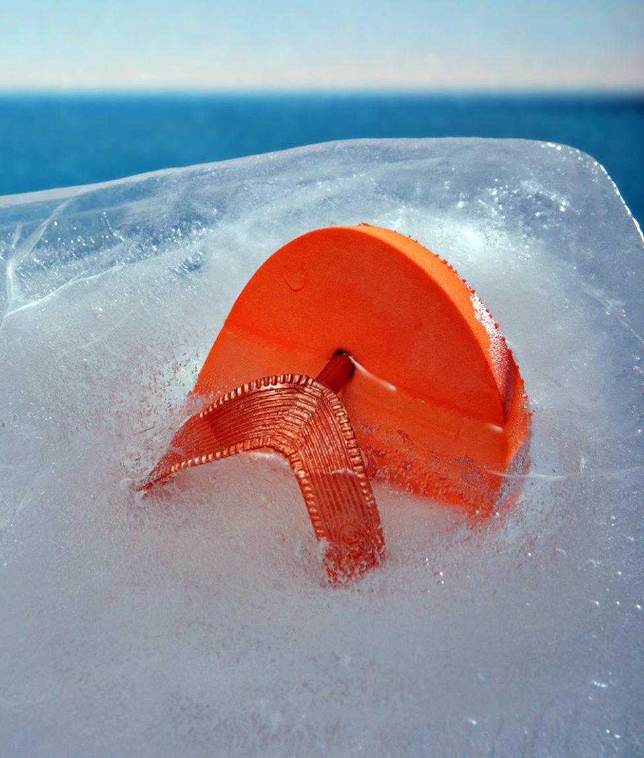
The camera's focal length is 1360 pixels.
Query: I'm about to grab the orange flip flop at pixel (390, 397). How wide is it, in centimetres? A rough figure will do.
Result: Roughly 11 centimetres.
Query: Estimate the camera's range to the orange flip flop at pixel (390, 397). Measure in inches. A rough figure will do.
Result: Roughly 19 inches.
